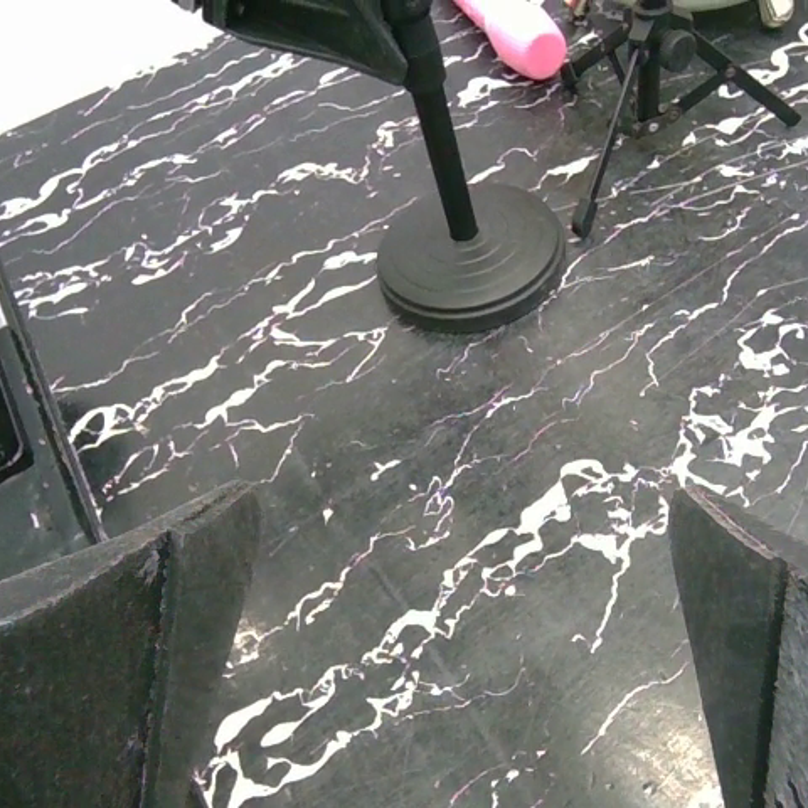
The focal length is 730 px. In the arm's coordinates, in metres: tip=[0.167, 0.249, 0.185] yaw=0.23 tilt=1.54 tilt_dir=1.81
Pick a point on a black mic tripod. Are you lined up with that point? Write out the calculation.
Black mic tripod: at (659, 54)
Going straight down, the gripper lands at: (543, 723)
Offset right in the picture ≈ 0.090 m
Offset up in the picture ≈ 0.332 m
Picture right, in the arm's axes = (cos(yaw), sin(yaw)) = (cos(0.23), sin(0.23)) = (0.974, 0.228)
Picture up, in the arm's axes = (-sin(yaw), cos(yaw)) = (-0.228, 0.974)
Move = offset right · picture right + offset up · picture up = 0.090 · (0.974, 0.228) + 0.332 · (-0.228, 0.974) = (0.012, 0.344) m
Target = tip + move = (0.167, 0.249) + (0.012, 0.344) = (0.179, 0.593) m
Distance to move = √(0.012² + 0.344²) = 0.344 m
Lined up (within 0.02 m)? 0.344 ≥ 0.02, so no
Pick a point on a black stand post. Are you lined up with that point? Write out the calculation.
Black stand post: at (470, 248)
Going straight down, the gripper lands at: (543, 723)
Offset right in the picture ≈ -0.027 m
Offset up in the picture ≈ 0.254 m
Picture right, in the arm's axes = (cos(yaw), sin(yaw)) = (cos(0.23), sin(0.23)) = (0.974, 0.228)
Picture up, in the arm's axes = (-sin(yaw), cos(yaw)) = (-0.228, 0.974)
Move = offset right · picture right + offset up · picture up = -0.027 · (0.974, 0.228) + 0.254 · (-0.228, 0.974) = (-0.084, 0.241) m
Target = tip + move = (0.167, 0.249) + (-0.084, 0.241) = (0.083, 0.490) m
Distance to move = √((-0.084)² + 0.241²) = 0.255 m
Lined up (within 0.02 m)? 0.255 ≥ 0.02, so no
